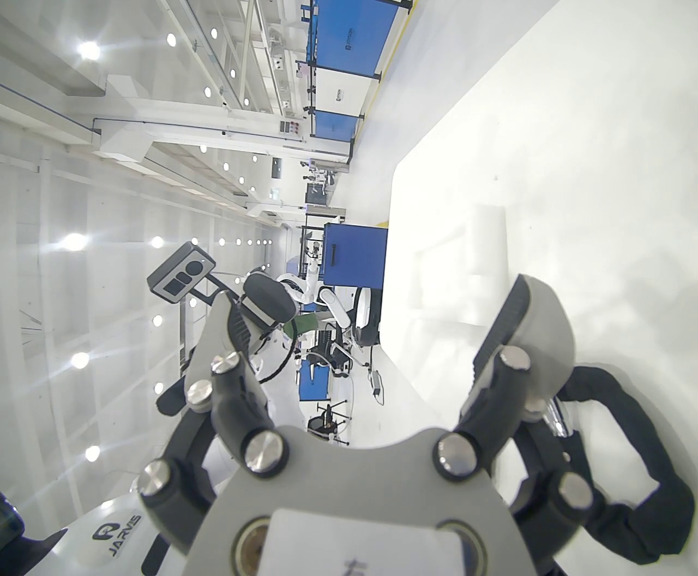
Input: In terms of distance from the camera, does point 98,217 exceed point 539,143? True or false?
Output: true
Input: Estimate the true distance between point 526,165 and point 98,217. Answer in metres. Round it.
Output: about 5.29 m
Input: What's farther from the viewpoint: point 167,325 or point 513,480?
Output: point 167,325
